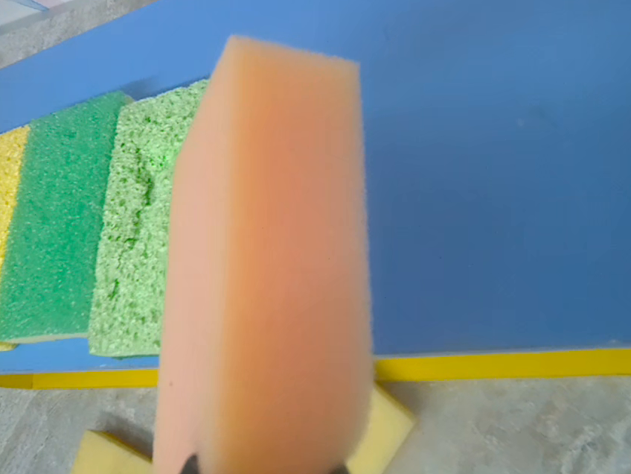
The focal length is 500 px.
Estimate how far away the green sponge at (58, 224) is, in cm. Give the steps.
Physical span ≈ 11.4 cm
Edge pixels: (37, 341), (80, 104)
Span in pixels = √((80 − 37)² + (341 − 104)²) = 241 px
Depth = focal length × physical span / span in pixels = 500 × 11.4 / 241 = 23.7 cm
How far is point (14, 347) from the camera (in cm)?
26.0
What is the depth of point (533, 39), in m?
0.19
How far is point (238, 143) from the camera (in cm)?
9.2
